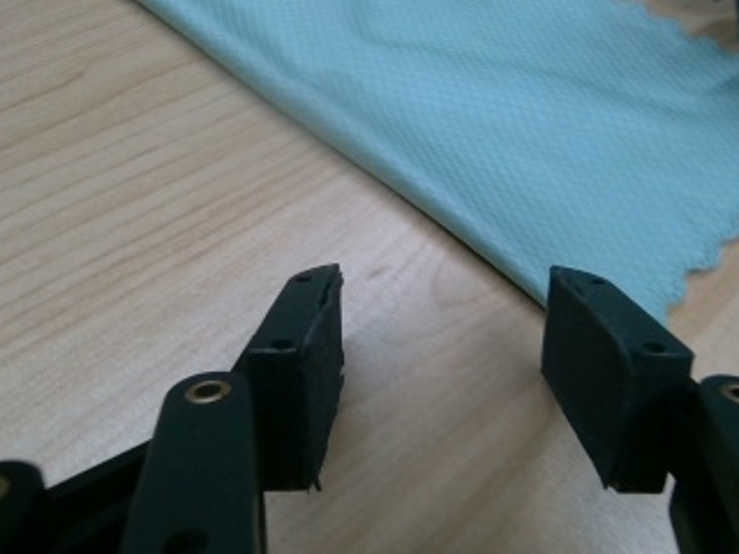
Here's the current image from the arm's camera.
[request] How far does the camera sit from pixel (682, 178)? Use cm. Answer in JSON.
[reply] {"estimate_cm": 13.6}
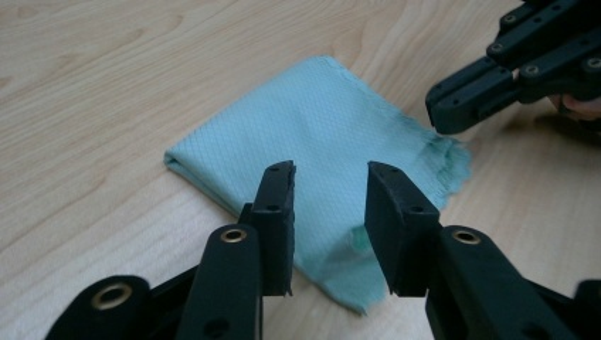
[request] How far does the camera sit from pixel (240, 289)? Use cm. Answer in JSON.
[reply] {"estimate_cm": 5.4}
